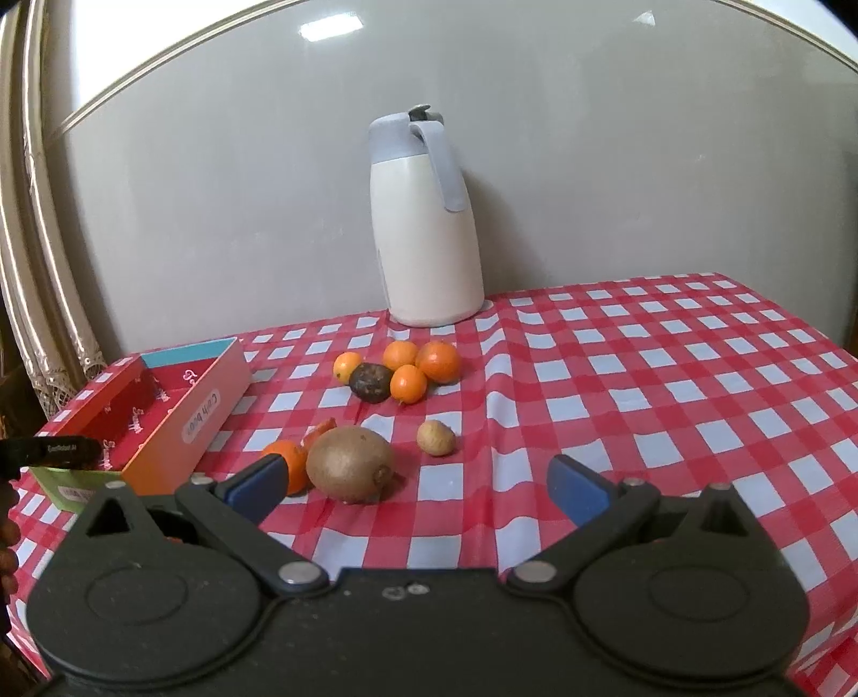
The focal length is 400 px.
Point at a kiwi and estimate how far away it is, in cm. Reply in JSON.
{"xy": [351, 464], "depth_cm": 23.6}
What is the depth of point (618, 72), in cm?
42.3
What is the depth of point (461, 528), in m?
0.218
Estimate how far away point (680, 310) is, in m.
0.413
